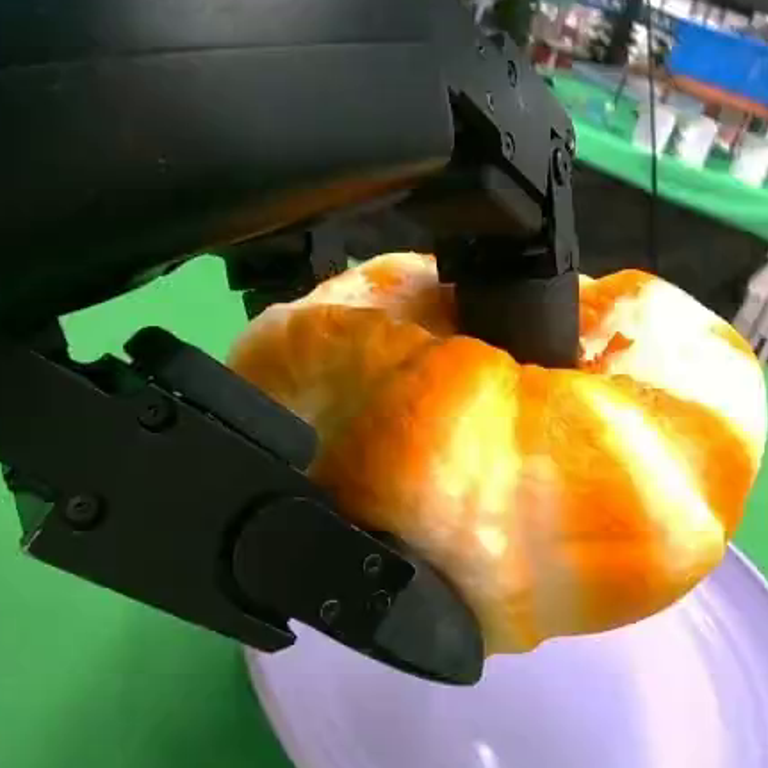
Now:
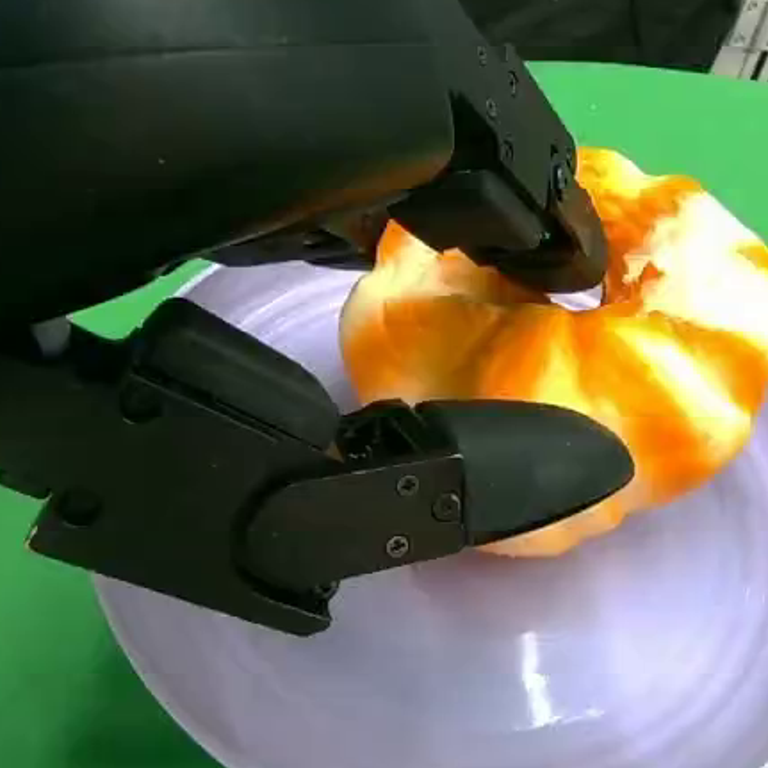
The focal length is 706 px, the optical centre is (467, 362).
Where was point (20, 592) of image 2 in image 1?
[151, 660]
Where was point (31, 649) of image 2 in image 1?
[157, 708]
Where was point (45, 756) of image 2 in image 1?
out of view
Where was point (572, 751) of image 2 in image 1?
out of view
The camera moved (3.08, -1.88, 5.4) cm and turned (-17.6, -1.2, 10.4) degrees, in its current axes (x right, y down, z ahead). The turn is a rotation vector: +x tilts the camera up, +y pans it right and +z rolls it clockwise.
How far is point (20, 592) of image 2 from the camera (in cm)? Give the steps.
Match in image 1: (151, 660)
Lens distortion: too large to triangulate
Depth by eye: about 16.3 cm
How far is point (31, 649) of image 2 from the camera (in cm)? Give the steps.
Match in image 1: (157, 708)
Lens distortion: too large to triangulate
Depth by eye: about 15.4 cm
